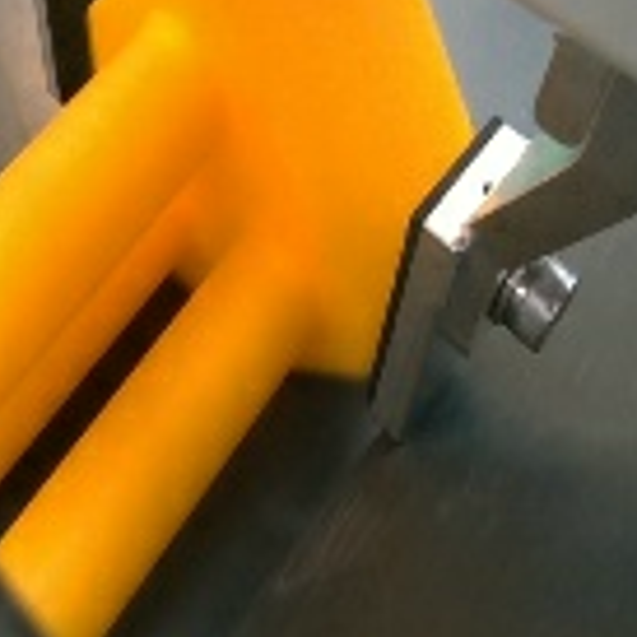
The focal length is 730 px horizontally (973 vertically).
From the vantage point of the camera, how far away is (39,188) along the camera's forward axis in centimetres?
9.9

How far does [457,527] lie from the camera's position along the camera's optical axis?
109 millimetres

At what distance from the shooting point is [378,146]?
125mm

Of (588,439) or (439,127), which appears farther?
(439,127)

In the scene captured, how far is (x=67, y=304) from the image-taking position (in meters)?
0.10

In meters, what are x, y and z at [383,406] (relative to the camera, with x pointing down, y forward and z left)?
(0.012, 0.131, -0.011)

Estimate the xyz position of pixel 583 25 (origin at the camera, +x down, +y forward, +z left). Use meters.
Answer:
(-0.019, 0.067, -0.022)

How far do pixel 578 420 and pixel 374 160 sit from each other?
0.04 metres

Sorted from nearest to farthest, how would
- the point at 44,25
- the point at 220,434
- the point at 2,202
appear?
the point at 2,202 → the point at 220,434 → the point at 44,25

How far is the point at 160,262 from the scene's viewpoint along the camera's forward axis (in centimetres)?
13.4

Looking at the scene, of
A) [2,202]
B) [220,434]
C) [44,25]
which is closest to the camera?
[2,202]

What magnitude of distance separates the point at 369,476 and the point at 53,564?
5.6cm

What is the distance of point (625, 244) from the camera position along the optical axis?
0.14 meters

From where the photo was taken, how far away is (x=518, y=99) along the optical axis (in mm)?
204

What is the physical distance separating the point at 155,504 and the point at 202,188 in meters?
0.04

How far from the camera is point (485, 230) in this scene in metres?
0.11

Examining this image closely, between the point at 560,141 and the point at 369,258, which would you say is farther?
the point at 369,258

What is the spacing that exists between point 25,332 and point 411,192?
6.8 centimetres

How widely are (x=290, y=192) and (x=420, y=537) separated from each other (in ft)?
0.15

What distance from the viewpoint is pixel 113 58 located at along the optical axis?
0.11 metres

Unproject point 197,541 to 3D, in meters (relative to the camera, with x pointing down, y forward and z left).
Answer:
(0.031, 0.131, 0.022)
